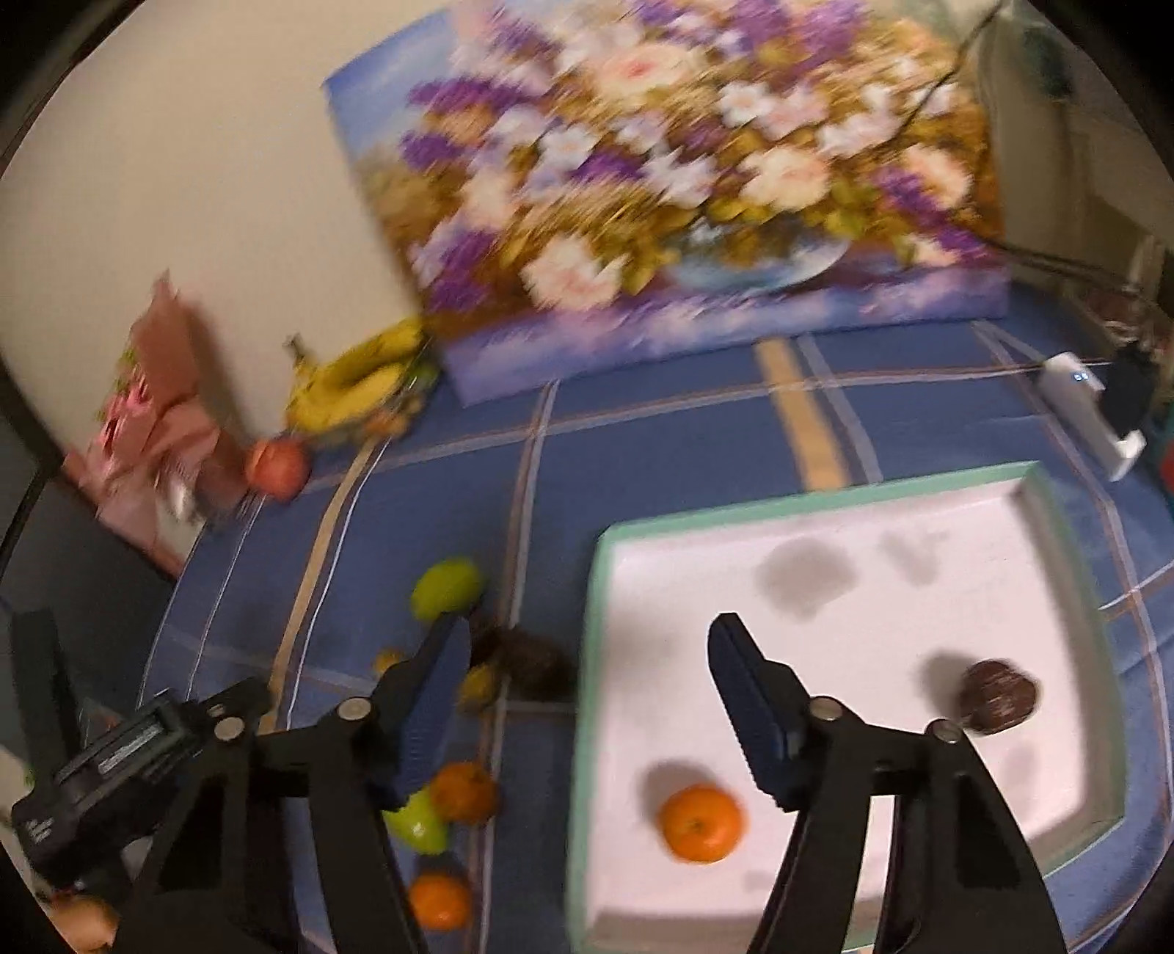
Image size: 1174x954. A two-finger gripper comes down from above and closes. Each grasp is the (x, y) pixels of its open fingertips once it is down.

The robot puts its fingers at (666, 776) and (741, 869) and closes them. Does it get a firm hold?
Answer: Yes

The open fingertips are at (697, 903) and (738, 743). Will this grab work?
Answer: Yes

